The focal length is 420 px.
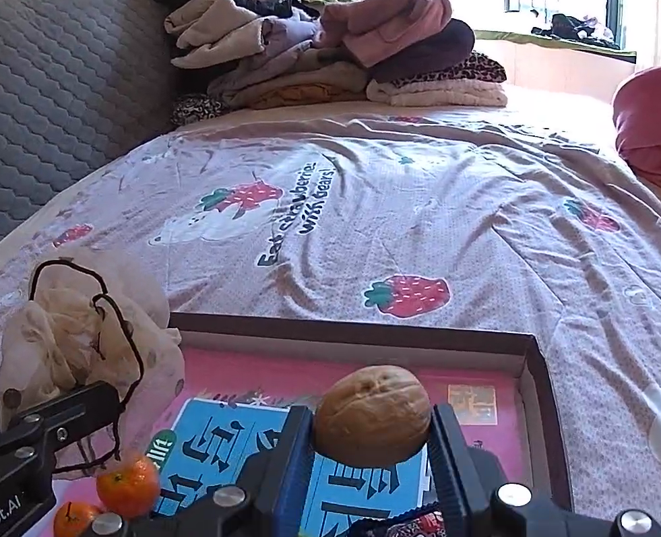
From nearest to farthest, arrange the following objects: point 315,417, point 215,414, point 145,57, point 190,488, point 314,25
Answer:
point 315,417 → point 190,488 → point 215,414 → point 145,57 → point 314,25

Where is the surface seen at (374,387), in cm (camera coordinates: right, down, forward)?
(1.2, 3.2, 10.7)

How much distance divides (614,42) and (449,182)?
284.5 centimetres

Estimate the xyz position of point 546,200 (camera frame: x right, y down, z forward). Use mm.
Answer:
(266, -91, 460)

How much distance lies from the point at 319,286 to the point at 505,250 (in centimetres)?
18.7

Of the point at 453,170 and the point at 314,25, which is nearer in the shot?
the point at 453,170

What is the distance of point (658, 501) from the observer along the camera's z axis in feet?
0.503

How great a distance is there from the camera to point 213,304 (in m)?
0.367

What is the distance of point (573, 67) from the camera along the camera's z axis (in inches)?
83.31

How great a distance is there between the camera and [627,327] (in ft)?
0.908

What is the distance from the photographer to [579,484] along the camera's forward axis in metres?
0.181

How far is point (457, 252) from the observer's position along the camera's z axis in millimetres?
390

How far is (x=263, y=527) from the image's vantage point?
69 mm

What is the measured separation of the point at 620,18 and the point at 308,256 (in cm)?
348.9

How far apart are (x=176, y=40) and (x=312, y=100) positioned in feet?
1.776

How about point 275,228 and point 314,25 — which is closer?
point 275,228

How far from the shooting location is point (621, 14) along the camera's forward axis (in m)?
2.181

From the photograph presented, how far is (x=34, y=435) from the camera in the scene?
10.3 cm

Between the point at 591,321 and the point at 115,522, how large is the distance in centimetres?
34.8

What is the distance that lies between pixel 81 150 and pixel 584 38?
2899mm

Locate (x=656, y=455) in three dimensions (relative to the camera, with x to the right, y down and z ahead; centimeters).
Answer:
(20.2, 11.3, 17.8)

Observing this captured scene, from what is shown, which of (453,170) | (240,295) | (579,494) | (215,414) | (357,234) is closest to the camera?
(579,494)
